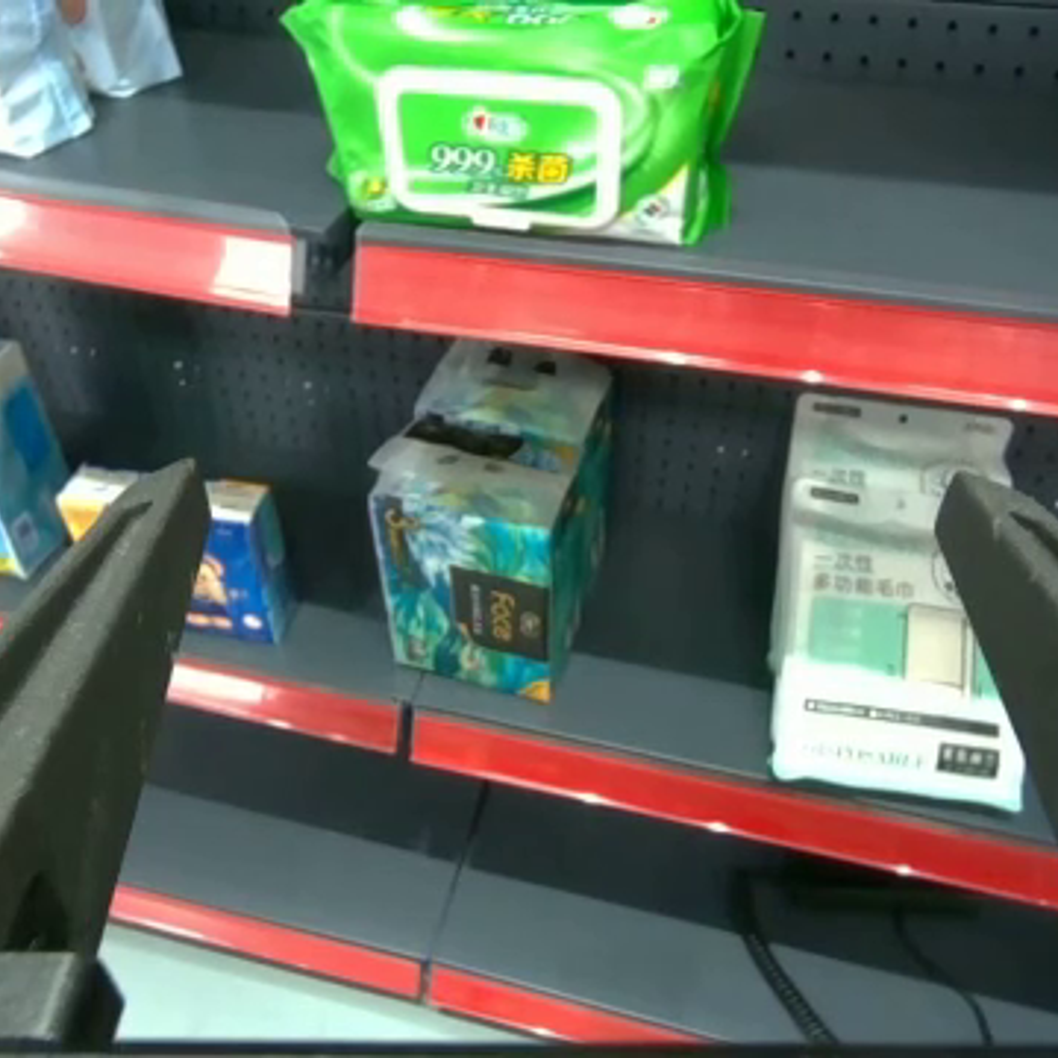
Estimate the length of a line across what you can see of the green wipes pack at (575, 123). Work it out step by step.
True size ≈ 19.0 cm
Edges: (327, 123), (730, 123)
Apparent size = 730 - 327 = 403 px
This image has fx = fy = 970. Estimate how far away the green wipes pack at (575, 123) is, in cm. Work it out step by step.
Depth = focal length * true size / apparent size = 970 * 19.0 / 403 = 45.7 cm
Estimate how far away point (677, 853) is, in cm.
102.1
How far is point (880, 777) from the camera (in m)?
0.67
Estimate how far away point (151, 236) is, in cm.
49.7
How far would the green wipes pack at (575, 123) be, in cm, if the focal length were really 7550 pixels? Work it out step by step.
Depth = focal length * true size / apparent size = 7550 * 19.0 / 403 = 356.0 cm
